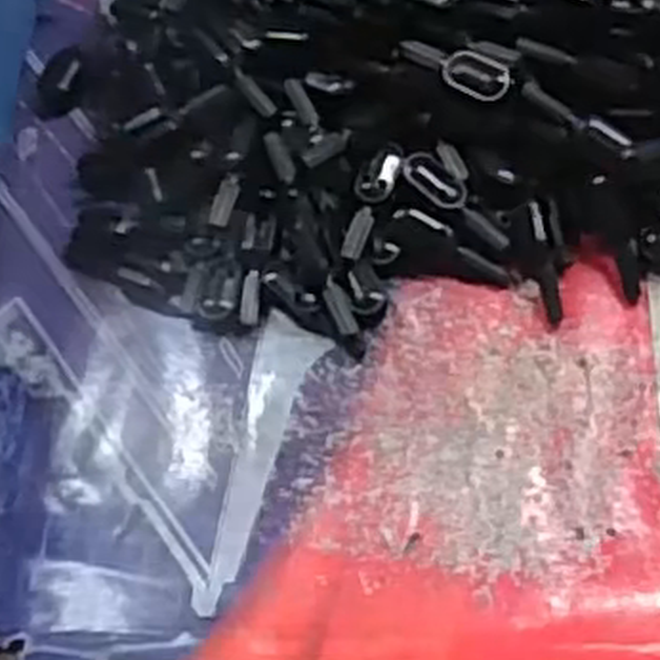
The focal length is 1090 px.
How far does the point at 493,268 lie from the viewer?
0.36m

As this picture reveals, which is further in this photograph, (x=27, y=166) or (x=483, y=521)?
(x=27, y=166)

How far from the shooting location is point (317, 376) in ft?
1.17

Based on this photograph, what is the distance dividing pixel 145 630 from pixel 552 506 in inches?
4.94

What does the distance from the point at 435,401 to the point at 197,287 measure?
0.289 feet

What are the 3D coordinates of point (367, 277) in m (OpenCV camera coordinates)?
(0.013, -0.018, 0.364)

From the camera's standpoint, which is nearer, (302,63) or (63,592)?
(63,592)

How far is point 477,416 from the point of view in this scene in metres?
0.34

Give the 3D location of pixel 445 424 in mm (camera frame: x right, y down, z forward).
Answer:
(37, 30, 344)

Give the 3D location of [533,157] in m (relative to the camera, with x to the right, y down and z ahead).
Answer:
(0.069, -0.058, 0.362)

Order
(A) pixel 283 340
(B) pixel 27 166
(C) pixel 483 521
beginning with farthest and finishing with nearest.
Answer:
(B) pixel 27 166
(A) pixel 283 340
(C) pixel 483 521

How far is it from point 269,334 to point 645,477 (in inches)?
5.09

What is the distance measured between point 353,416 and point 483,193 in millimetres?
86

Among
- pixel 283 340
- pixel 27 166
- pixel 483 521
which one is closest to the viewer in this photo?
pixel 483 521

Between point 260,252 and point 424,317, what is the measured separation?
0.194 ft

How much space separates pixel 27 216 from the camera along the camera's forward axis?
397 mm

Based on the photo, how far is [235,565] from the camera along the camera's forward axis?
332 mm

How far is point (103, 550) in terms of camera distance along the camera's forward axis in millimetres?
341

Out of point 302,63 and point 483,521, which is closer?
point 483,521

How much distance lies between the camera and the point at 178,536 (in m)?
0.34

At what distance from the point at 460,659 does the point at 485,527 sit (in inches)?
1.55

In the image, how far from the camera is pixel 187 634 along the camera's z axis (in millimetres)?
323

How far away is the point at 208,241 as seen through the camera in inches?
14.71
